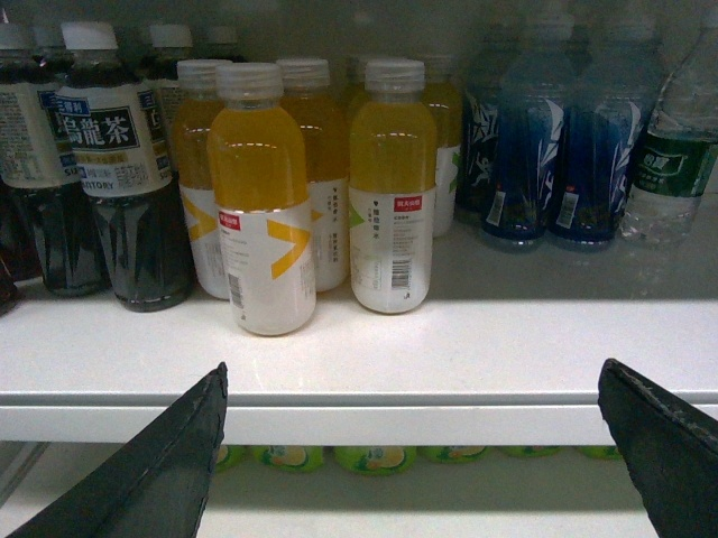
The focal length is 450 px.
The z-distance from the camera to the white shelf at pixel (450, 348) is 32.9 centimetres.
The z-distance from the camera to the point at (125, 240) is 33.3 centimetres.
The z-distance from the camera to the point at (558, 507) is 48.0 centimetres.
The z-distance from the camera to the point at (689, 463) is 7.3 centimetres.
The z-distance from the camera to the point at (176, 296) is 36.9 centimetres.
